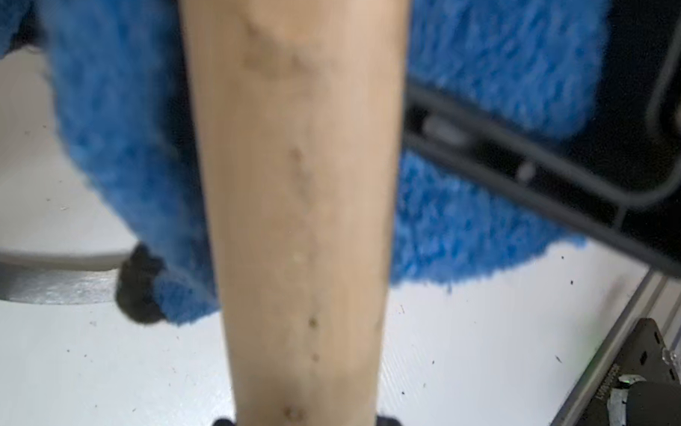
The depth gap between pixel 546,153 and the farther pixel 16,338 is 13 cm.
Pixel 354,409 sits 8 cm from the camera.
In the real scene, pixel 546,153 and pixel 566,217 are separated by 1 cm, point to point.
In the real scene, pixel 336,245 and pixel 354,409 are separated by 3 cm, point to point.
In camera coordinates, pixel 356,400 has a depth of 8 cm.
